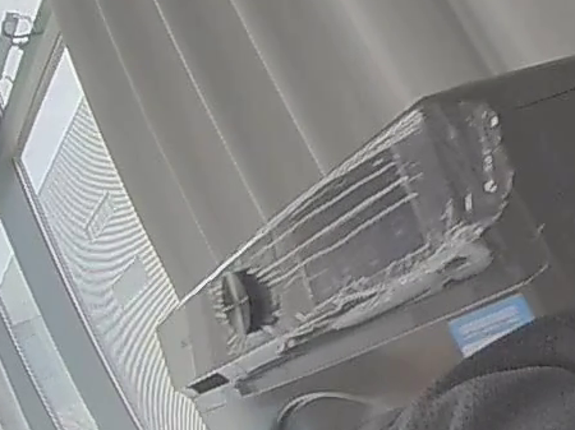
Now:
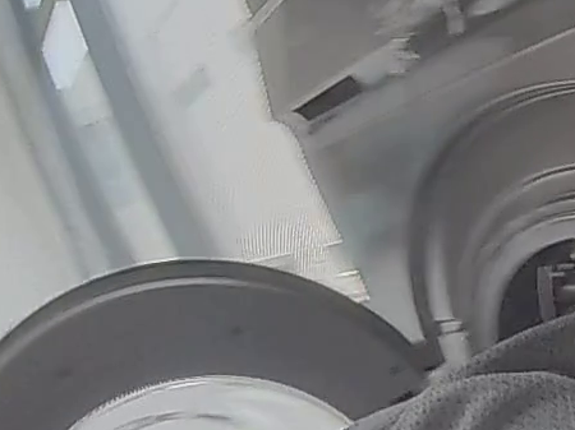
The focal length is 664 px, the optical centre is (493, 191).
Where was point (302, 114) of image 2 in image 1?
[191, 389]
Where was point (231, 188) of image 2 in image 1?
[166, 397]
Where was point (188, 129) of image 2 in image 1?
[123, 343]
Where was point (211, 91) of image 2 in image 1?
[142, 309]
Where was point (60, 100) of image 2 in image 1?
out of view
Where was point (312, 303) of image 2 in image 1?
out of view
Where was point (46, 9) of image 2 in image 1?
out of view
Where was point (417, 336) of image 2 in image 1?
out of view
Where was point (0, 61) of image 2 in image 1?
out of view
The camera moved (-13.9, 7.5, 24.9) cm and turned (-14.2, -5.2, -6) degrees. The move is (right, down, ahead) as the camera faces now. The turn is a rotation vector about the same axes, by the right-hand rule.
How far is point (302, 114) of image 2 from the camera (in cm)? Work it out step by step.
Match in image 1: (191, 389)
Lens distortion: too large to triangulate
Depth by eye ~ 53.0 cm
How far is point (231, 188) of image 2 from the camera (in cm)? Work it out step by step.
Match in image 1: (166, 397)
Lens distortion: too large to triangulate
Depth by eye ~ 235.6 cm
